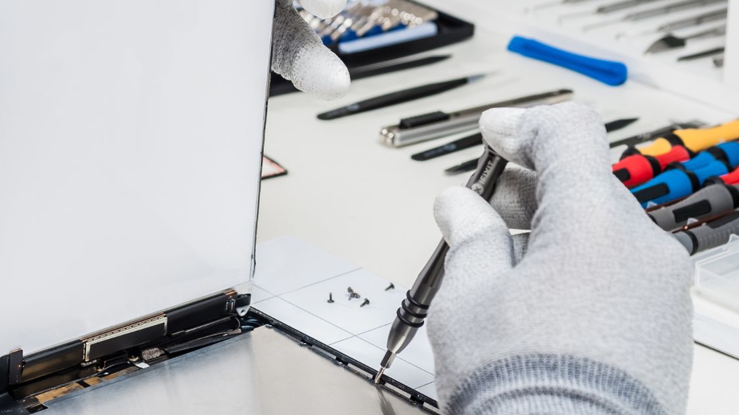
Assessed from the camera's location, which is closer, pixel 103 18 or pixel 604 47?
pixel 103 18

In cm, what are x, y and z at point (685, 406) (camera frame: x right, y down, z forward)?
(15, 10, 58)

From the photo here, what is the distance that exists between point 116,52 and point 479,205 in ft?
0.68

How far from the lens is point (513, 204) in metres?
0.67

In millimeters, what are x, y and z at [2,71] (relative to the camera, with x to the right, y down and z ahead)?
(-180, -66, 586)

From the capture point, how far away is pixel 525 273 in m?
0.57

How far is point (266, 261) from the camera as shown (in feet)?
2.86

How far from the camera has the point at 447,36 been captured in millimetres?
1301

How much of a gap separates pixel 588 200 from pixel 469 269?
7cm

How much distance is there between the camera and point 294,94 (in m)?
1.19

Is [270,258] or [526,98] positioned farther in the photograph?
[526,98]

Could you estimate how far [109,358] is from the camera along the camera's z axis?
717 mm

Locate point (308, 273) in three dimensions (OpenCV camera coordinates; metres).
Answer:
(-0.04, 0.05, 0.85)

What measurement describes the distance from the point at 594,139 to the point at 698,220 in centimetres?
30

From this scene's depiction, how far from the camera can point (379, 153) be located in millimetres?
1061

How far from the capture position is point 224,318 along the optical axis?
2.48 ft

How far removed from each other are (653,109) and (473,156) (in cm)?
22

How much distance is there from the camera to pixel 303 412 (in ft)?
2.19

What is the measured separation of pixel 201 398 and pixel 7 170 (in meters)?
0.17

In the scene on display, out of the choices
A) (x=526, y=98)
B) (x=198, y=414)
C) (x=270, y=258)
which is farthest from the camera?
(x=526, y=98)

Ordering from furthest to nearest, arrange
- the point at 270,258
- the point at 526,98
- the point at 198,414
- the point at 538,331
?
the point at 526,98 → the point at 270,258 → the point at 198,414 → the point at 538,331

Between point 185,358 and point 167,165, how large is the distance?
119mm

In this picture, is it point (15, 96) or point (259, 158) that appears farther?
point (259, 158)
